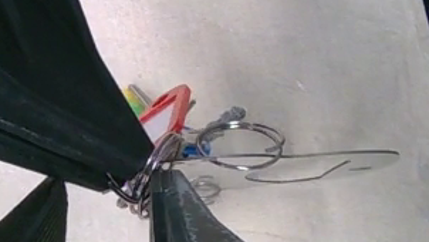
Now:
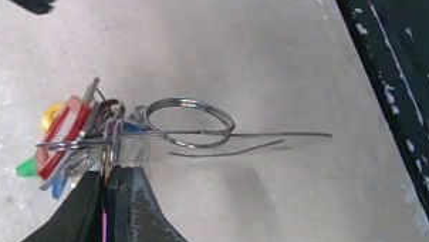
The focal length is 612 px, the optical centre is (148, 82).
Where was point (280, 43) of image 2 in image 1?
[355, 15]
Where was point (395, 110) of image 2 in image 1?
out of view
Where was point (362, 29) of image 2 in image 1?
out of view
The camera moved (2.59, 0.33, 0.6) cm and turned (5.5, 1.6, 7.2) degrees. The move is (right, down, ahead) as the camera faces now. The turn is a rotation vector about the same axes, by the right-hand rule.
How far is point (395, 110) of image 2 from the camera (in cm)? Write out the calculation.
Match in image 1: out of view, so can't triangulate
Depth ≈ 27.8 cm
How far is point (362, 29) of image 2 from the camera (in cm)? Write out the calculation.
Match in image 1: out of view, so can't triangulate
Depth ≈ 28.7 cm
